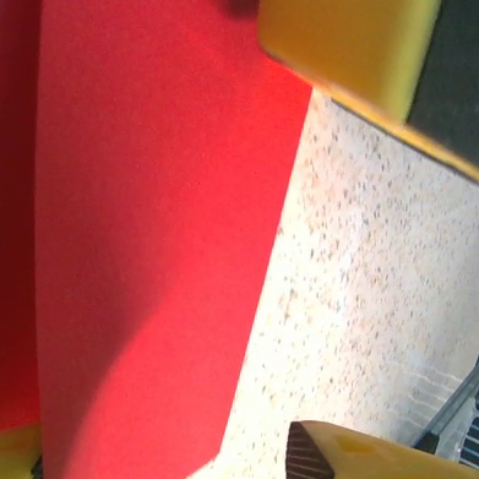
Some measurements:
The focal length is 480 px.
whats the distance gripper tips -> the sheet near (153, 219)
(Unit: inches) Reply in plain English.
Looks like 1.9 inches.
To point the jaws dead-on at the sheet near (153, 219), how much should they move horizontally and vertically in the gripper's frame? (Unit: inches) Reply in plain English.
It's 0.3 inches left and 1.3 inches up.
